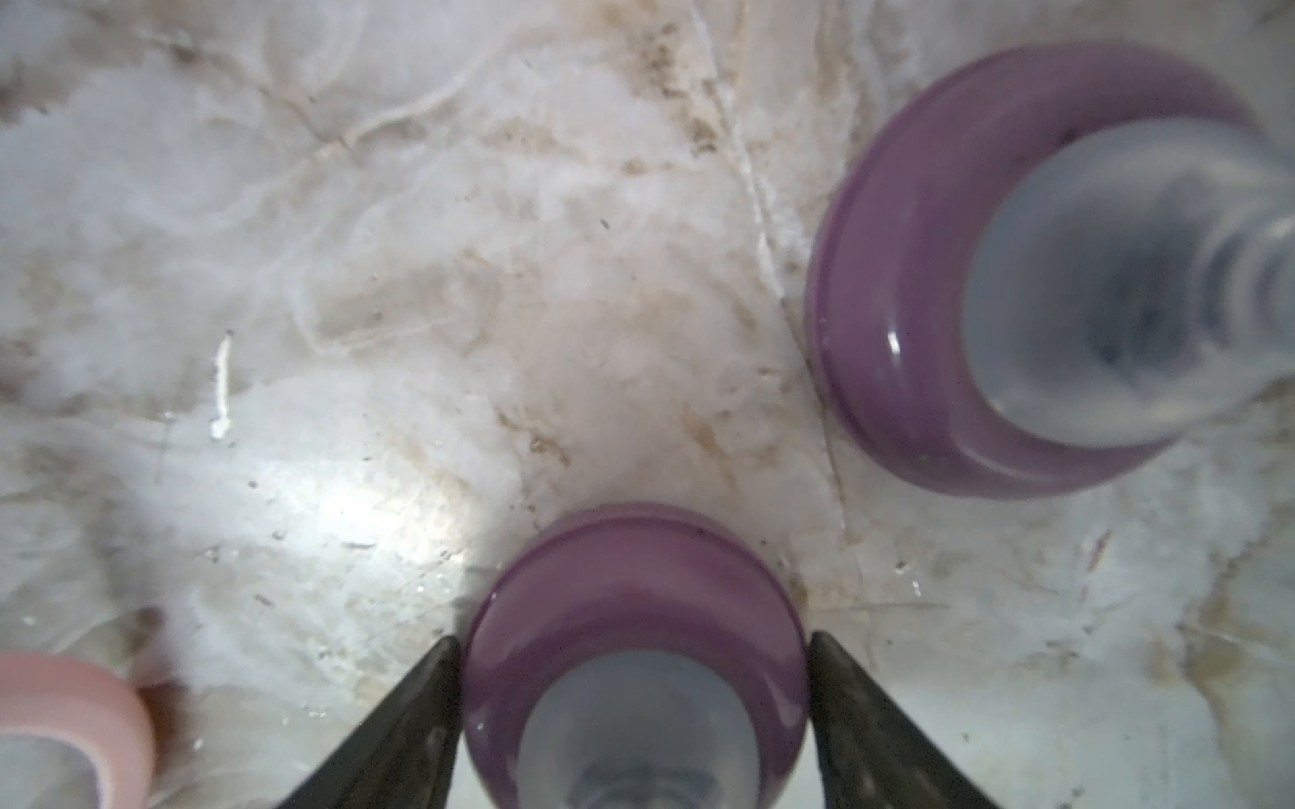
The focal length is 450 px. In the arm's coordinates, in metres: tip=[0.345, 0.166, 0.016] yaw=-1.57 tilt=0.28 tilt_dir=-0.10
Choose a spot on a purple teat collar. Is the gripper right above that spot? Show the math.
Purple teat collar: at (631, 560)
Where the gripper would land: (641, 660)
Gap right in the picture ~ -0.002 m
Gap up in the picture ~ 0.028 m
Picture right, in the arm's axes = (cos(yaw), sin(yaw)) = (cos(-1.57), sin(-1.57)) = (0.001, -1.000)
Picture up, in the arm's axes = (-sin(yaw), cos(yaw)) = (1.000, 0.001)
Move = gap right * picture right + gap up * picture up = -0.002 * (0.001, -1.000) + 0.028 * (1.000, 0.001) = (0.028, 0.002) m
New position = tip + move = (0.345, 0.166) + (0.028, 0.002) = (0.373, 0.168) m
Distance to move = sqrt(0.028**2 + 0.002**2) = 0.028 m
Lined up (within 0.02 m)? 0.028 >= 0.02, so no
